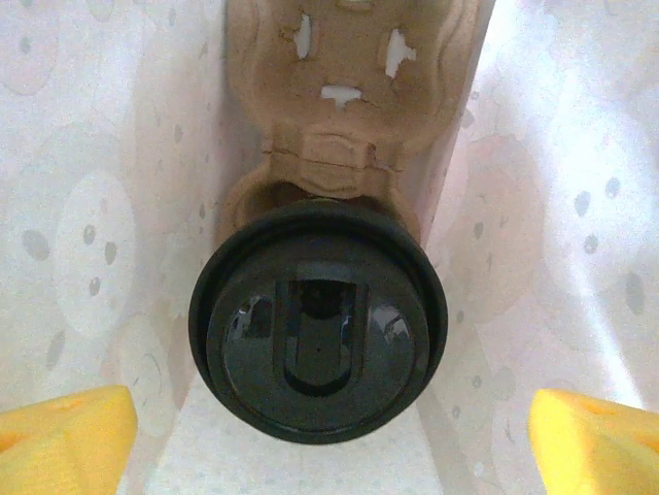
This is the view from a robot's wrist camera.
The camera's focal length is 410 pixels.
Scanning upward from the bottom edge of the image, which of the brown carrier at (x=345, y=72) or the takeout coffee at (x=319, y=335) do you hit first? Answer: the takeout coffee
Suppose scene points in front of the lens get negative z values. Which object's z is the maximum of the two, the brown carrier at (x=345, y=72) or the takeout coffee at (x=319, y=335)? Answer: the takeout coffee
